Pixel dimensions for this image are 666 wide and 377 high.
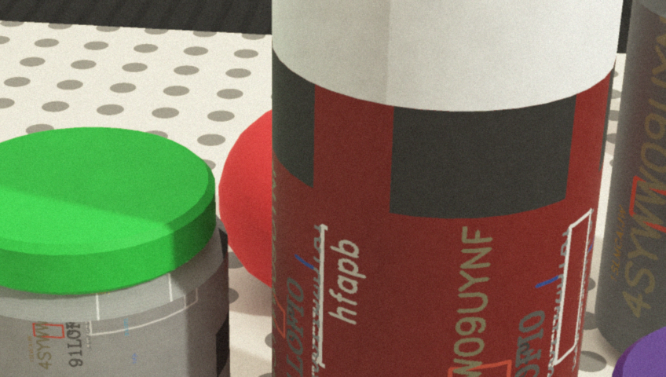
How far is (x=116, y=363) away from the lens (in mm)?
368

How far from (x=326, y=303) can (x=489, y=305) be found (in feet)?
0.14

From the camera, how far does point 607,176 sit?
64.3cm

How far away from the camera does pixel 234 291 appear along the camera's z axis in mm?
547

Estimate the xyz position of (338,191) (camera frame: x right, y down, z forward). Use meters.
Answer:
(0.001, 0.001, 0.343)

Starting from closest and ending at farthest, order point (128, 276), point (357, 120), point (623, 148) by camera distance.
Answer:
1. point (357, 120)
2. point (128, 276)
3. point (623, 148)

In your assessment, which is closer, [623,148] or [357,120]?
[357,120]

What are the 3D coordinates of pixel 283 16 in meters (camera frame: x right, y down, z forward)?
(-0.012, -0.042, 0.341)

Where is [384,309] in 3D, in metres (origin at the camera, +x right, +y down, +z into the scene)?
(0.013, 0.030, 0.350)

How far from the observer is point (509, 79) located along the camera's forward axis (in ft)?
1.05

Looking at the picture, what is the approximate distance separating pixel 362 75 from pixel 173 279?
8.5 centimetres

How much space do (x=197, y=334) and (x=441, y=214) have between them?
85mm

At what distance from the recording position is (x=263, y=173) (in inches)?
19.88

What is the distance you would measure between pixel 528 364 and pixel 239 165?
0.18 metres

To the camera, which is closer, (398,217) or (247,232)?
(398,217)

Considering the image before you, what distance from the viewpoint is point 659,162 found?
464 millimetres

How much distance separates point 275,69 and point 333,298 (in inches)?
2.35

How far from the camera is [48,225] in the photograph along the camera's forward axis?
364 mm

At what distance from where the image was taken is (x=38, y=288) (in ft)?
1.18

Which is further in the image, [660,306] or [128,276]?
[660,306]

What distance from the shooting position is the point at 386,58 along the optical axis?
0.32m

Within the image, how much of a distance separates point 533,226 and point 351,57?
2.45 inches

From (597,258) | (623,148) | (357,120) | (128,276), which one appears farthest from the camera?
(597,258)
